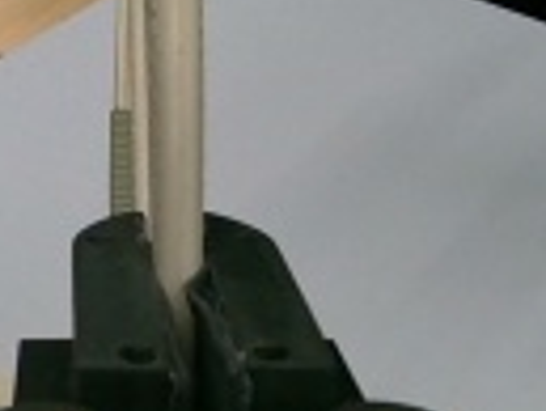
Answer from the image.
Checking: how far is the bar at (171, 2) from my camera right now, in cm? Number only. 9
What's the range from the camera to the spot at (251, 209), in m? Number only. 0.48
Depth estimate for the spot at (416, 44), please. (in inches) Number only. 24
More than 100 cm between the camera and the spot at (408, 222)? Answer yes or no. no
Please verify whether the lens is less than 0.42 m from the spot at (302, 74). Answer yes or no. no
